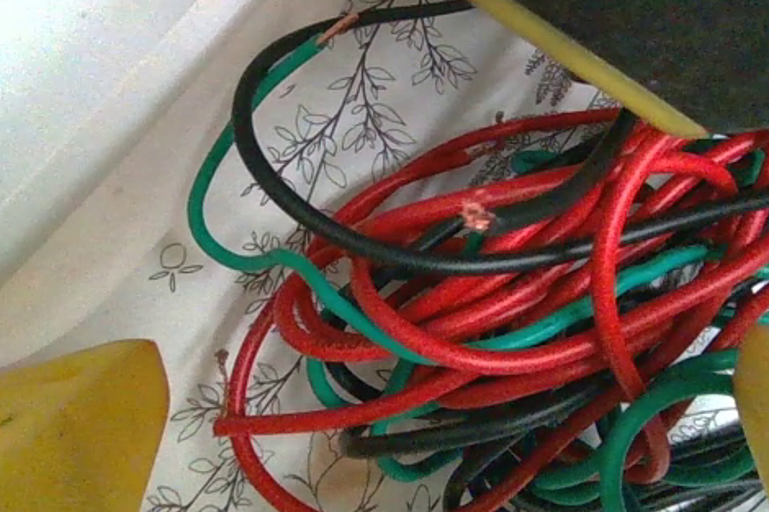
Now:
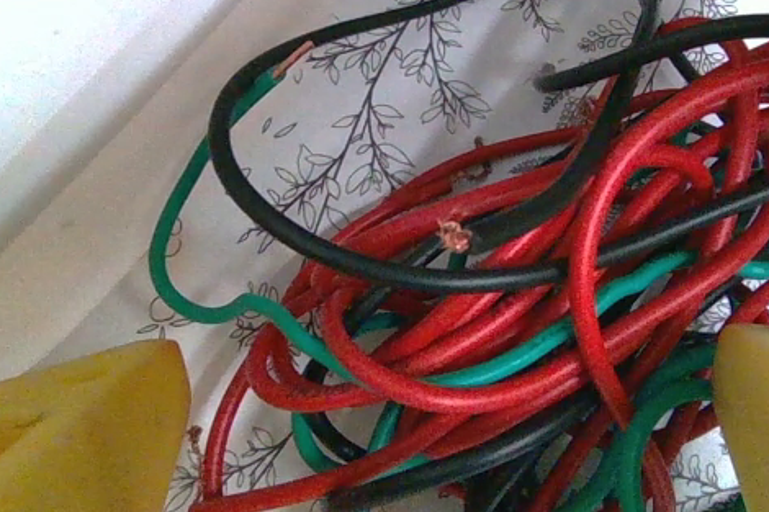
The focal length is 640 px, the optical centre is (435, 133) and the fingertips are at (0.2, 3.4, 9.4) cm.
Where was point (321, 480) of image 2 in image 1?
[333, 414]
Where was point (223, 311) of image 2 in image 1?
[254, 260]
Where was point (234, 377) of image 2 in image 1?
[260, 314]
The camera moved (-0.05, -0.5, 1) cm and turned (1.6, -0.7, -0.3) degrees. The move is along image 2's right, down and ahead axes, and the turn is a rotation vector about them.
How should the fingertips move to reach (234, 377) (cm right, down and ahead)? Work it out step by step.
Same point in image 1: (260, 314)
Lens distortion: small
Corrected for the turn = (260, 314) rotated by (-1.6, 0.7, 0.3) degrees = (266, 332)
Parallax in y = 332 - 377 = -45 px
Pixels from centre = 332 - 133 = 199 px
Depth = (focal length * move down - pixels from centre * move ahead) / parallax = (640 * (-0.5) - 199 * 1) / (-45) = (-320 - 199) / (-45) = -519 / (-45) = 11.5 cm
Right of the camera = (x - centre x) * depth / focal length = (234 - 435) * 11.5 / 640 = -3.6 cm
Down from the camera = (y - centre y) * depth / focal length = (377 - 133) * 11.5 / 640 = 4.4 cm
From the fingertips = (right, down, depth) - fingertips = (-3.6, 4.4, 11.5) - (0.2, 3.4, 9.4) = (-3.8, 1.0, 2.1) cm
Would closing now pinch that exact spot? maybe
